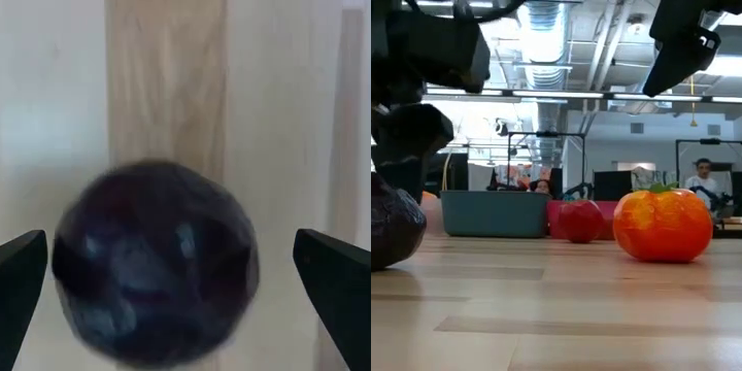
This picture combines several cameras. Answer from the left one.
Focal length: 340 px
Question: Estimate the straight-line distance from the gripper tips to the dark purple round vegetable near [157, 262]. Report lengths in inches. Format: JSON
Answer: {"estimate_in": 1}

